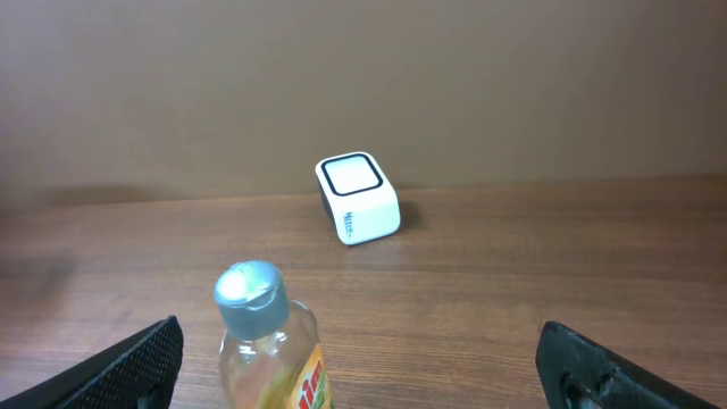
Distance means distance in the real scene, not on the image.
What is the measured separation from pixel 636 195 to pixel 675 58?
184 millimetres

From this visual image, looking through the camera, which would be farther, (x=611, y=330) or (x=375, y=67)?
(x=375, y=67)

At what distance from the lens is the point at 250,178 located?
684 mm

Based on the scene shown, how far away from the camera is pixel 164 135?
67.5 centimetres

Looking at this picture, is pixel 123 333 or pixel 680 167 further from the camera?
pixel 680 167

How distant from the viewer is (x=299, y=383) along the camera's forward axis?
0.604 feet

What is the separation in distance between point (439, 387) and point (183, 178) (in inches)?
24.32

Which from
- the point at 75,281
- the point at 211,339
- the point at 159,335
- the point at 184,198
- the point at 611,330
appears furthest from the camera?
the point at 184,198

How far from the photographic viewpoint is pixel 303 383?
0.187m

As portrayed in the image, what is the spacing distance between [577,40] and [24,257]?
89.8 centimetres

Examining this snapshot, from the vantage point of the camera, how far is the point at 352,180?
1.678 ft

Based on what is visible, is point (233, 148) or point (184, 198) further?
point (184, 198)

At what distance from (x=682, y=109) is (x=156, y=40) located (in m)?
0.791

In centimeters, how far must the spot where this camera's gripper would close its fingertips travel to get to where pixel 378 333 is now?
26.9

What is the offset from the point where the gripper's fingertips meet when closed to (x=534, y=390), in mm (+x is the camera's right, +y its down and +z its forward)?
(132, 106, 181)

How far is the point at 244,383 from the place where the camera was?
6.89 inches

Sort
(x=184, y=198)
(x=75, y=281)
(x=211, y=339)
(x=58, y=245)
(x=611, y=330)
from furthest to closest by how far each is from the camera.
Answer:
1. (x=184, y=198)
2. (x=58, y=245)
3. (x=75, y=281)
4. (x=211, y=339)
5. (x=611, y=330)

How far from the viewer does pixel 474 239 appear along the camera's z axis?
46.9 cm

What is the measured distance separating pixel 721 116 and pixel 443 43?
1.287 ft

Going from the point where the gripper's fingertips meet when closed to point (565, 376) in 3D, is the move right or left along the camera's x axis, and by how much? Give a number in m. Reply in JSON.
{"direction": "right", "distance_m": 0.047}

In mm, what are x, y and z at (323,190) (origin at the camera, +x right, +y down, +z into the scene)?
(-50, -18, 504)

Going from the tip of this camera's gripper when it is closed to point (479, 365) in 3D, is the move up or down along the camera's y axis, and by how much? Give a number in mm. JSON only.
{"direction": "down", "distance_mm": 98}

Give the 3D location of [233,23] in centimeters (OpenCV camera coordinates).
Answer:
(-19.2, -27.4, 55.7)

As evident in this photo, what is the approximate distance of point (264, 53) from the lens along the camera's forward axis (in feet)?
1.875

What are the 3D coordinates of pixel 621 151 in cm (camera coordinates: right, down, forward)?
(39.2, -7.8, 54.5)

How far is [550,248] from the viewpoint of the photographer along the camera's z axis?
1.413 feet

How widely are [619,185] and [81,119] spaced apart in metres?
0.934
